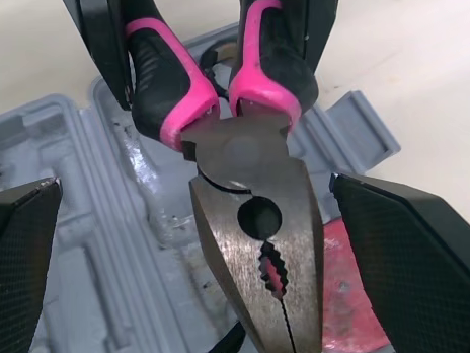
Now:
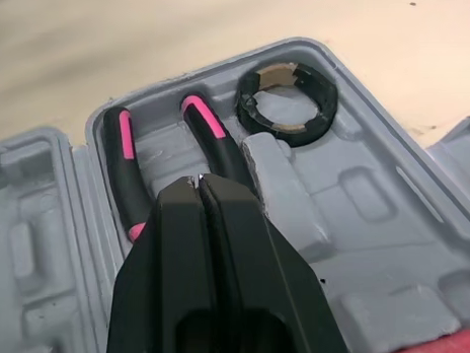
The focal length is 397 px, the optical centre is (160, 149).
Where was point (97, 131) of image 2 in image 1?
[96, 95]
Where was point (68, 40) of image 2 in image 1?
[56, 8]
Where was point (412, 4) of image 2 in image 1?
out of view
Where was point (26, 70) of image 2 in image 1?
[23, 37]
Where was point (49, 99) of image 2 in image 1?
[48, 64]
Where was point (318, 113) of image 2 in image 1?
hidden
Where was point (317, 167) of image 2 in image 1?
hidden
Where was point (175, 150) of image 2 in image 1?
hidden
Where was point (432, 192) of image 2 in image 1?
[328, 137]
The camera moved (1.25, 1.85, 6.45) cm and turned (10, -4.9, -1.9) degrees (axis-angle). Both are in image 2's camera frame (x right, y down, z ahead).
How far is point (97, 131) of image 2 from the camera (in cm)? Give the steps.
Match in image 1: (96, 95)
Lens distortion: small
Corrected for the turn = (96, 95) rotated by (-10, 4.9, 1.9) degrees = (132, 163)
Disparity in x = 132 − 97 = 35 px
Pixels from centre = 132 − 160 = -28 px
Depth = (focal length × move right − pixels from centre × move ahead) ÷ disparity = (397 × 1.25 − (-28) × 6.45) ÷ 35 = (496.25 − (-180.6)) ÷ 35 = 676.85 ÷ 35 = 19.3 cm
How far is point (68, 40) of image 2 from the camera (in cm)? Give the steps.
Match in image 1: (56, 8)
Lens distortion: small
Corrected for the turn = (56, 8) rotated by (-10, 4.9, 1.9) degrees = (99, 81)
Disparity in y = 81 − 40 = 41 px
Pixels from centre = 81 − 149 = -68 px
Depth = (focal length × move down − pixels from centre × move ahead) ÷ disparity = (397 × 1.85 − (-68) × 6.45) ÷ 41 = (734.45 − (-438.6)) ÷ 41 = 1173.05 ÷ 41 = 28.6 cm
